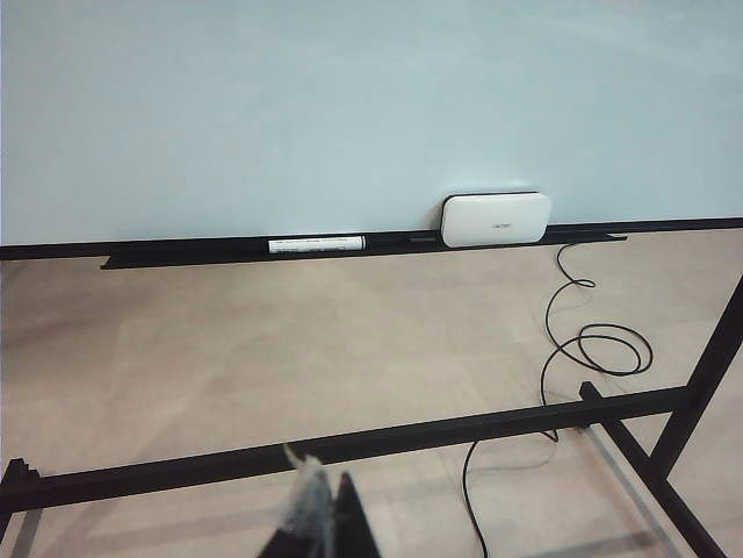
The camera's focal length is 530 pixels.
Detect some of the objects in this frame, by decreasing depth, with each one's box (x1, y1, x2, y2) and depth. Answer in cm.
white router: [441, 193, 551, 248]; 61.5 cm
white marker: [268, 236, 366, 253]; 58.9 cm
whiteboard: [1, 0, 743, 245]; 49.5 cm

